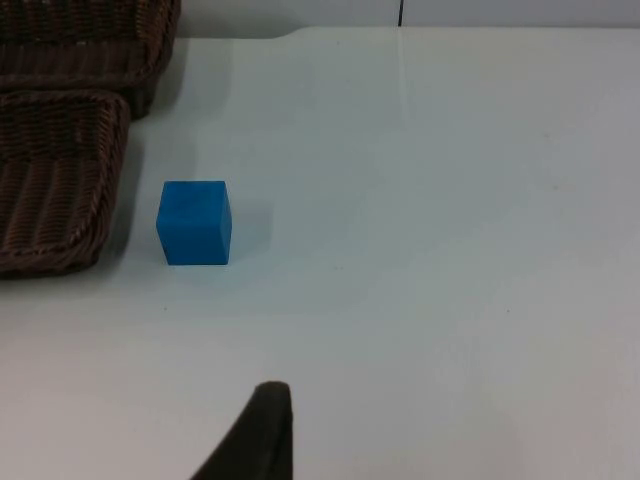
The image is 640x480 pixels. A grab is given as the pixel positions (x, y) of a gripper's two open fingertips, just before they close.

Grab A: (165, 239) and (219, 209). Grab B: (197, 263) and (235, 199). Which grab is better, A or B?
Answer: B

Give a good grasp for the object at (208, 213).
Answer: [[144, 229], [252, 228]]

